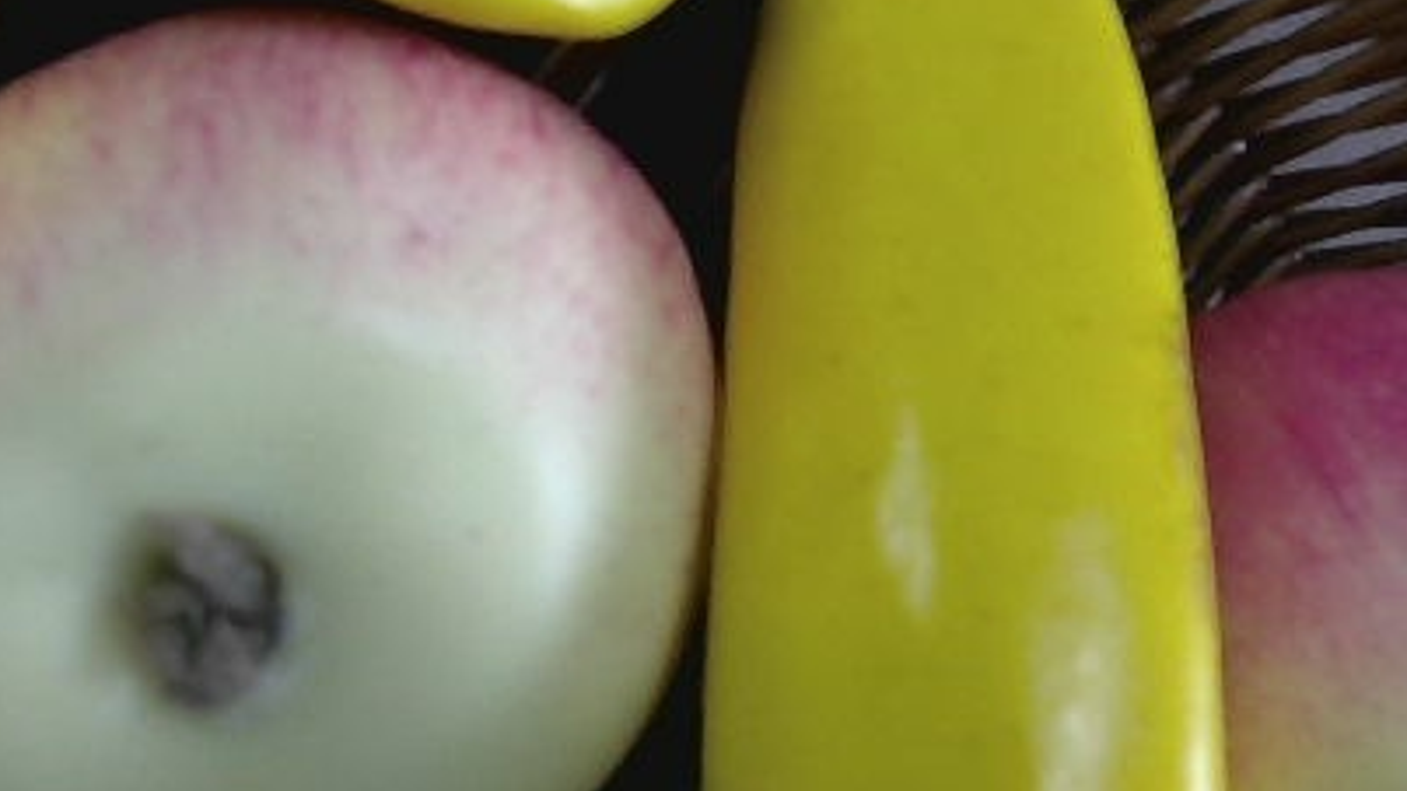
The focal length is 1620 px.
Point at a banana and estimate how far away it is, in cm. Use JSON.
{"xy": [967, 789], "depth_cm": 10.8}
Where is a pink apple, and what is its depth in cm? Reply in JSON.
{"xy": [225, 526], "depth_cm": 11.1}
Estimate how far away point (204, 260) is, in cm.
10.9
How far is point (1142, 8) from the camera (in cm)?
18.5
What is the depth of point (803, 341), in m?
0.124
